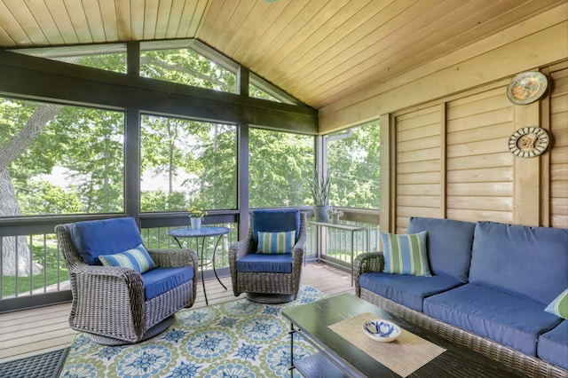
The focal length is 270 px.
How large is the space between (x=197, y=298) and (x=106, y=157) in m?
2.08

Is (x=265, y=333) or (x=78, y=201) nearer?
(x=265, y=333)

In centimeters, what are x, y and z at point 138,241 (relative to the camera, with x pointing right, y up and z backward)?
(-153, -55, -285)

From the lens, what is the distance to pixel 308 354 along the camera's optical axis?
6.93 ft

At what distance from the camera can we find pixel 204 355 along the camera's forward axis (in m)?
2.13

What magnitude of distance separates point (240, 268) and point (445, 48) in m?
3.21

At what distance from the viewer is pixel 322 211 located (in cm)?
453

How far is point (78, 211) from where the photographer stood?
10.7ft

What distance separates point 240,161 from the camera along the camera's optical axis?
164 inches

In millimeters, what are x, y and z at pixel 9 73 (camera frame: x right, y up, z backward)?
(-2881, 1215, -2859)

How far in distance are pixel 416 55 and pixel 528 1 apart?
3.30 ft

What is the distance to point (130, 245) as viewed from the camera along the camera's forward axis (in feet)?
8.95

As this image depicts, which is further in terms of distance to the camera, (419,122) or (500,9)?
(419,122)

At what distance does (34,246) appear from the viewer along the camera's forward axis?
10.5 ft

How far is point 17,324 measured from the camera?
2646 mm

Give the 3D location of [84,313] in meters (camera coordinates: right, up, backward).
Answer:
(-1.66, -1.04, -2.27)

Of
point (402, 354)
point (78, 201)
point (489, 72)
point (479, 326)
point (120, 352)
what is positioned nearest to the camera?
point (402, 354)

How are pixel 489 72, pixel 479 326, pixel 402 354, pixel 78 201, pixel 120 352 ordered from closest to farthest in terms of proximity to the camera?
pixel 402 354 → pixel 479 326 → pixel 120 352 → pixel 489 72 → pixel 78 201

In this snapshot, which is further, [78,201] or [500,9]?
[78,201]

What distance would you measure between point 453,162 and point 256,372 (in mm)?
2802

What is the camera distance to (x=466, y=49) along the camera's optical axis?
8.94 feet

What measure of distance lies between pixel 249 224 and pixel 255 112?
1.75 metres

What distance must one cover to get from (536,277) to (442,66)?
7.20 feet
